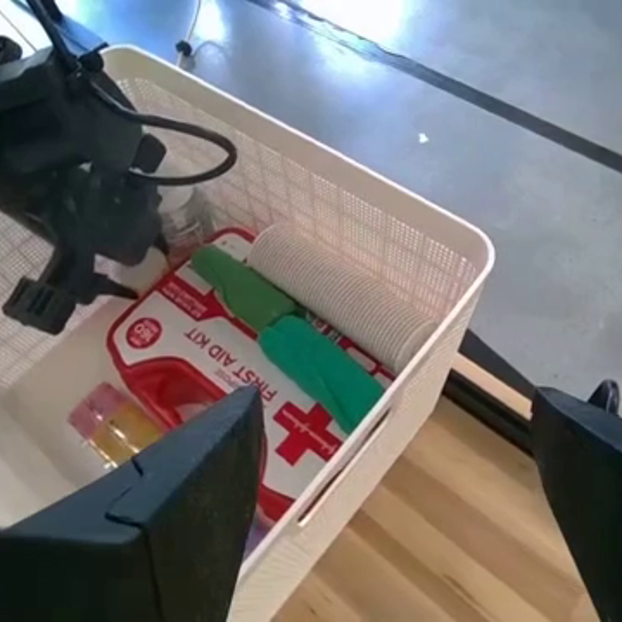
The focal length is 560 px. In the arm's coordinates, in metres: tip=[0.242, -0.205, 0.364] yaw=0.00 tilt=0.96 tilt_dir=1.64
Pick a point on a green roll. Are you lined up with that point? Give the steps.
Green roll: at (313, 361)
Where the gripper would land if lowered vertically: (423, 613)
Error right in the picture ~ -0.071 m
Error up in the picture ~ 0.156 m
Picture right, in the arm's axes = (cos(yaw), sin(yaw)) = (cos(0.00), sin(0.00)) = (1.000, 0.000)
Picture up, in the arm's axes = (-sin(yaw), cos(yaw)) = (0.000, 1.000)
Move = error right * picture right + error up * picture up = -0.071 * (1.000, 0.000) + 0.156 * (0.000, 1.000) = (-0.071, 0.156) m
New position = tip + move = (0.242, -0.205) + (-0.071, 0.156) = (0.171, -0.049) m
Distance to move = sqrt((-0.071)**2 + 0.156**2) = 0.171 m
Lined up (within 0.02 m)? 0.171 >= 0.02, so no
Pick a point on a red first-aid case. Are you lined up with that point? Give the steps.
Red first-aid case: at (187, 353)
Where the gripper would land if lowered vertically: (423, 613)
Error right in the picture ~ -0.180 m
Error up in the picture ~ 0.181 m
Picture right, in the arm's axes = (cos(yaw), sin(yaw)) = (cos(0.00), sin(0.00)) = (1.000, 0.000)
Picture up, in the arm's axes = (-sin(yaw), cos(yaw)) = (0.000, 1.000)
Move = error right * picture right + error up * picture up = -0.180 * (1.000, 0.000) + 0.181 * (0.000, 1.000) = (-0.180, 0.181) m
New position = tip + move = (0.242, -0.205) + (-0.180, 0.181) = (0.062, -0.024) m
Distance to move = sqrt((-0.180)**2 + 0.181**2) = 0.255 m
Lined up (within 0.02 m)? 0.255 >= 0.02, so no
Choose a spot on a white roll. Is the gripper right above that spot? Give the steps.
White roll: at (344, 294)
Where the gripper would land if lowered vertically: (423, 613)
Error right in the picture ~ -0.047 m
Error up in the picture ~ 0.205 m
Picture right, in the arm's axes = (cos(yaw), sin(yaw)) = (cos(0.00), sin(0.00)) = (1.000, 0.000)
Picture up, in the arm's axes = (-sin(yaw), cos(yaw)) = (0.000, 1.000)
Move = error right * picture right + error up * picture up = -0.047 * (1.000, 0.000) + 0.205 * (0.000, 1.000) = (-0.047, 0.205) m
New position = tip + move = (0.242, -0.205) + (-0.047, 0.205) = (0.195, 0.000) m
Distance to move = sqrt((-0.047)**2 + 0.205**2) = 0.210 m
Lined up (within 0.02 m)? 0.210 >= 0.02, so no
